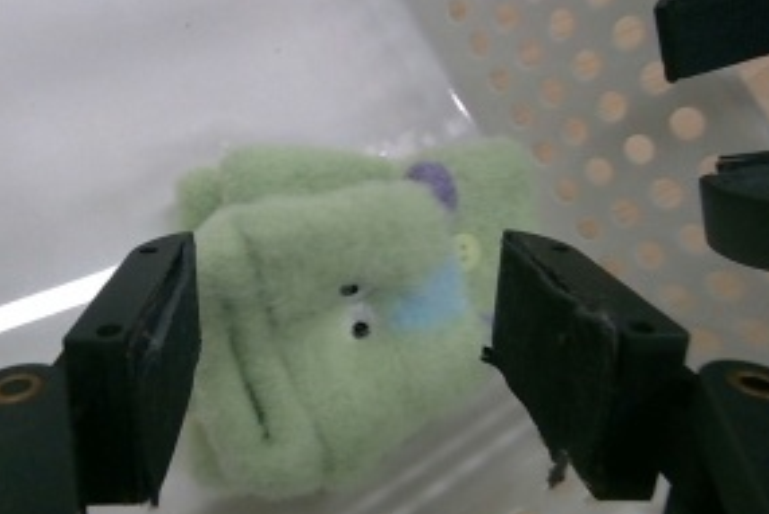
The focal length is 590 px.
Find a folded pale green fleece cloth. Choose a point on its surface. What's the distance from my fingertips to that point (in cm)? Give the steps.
Where the fingertips would meet: at (353, 270), depth: about 11.4 cm
Folded pale green fleece cloth: at (326, 313), depth: about 13.1 cm
Forward = object depth - fingertip depth = 13.1 - 11.4 = 1.7 cm
Right of the fingertips: about -0.5 cm
Down from the fingertips: about 1.1 cm
Total distance = sqrt(forward^2 + right^2 + down^2) = sqrt(1.7^2 + (-0.5)^2 + 1.1^2) = 2.1 cm
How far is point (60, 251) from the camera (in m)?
0.169
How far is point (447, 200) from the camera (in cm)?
15.4
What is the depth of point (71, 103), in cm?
18.3
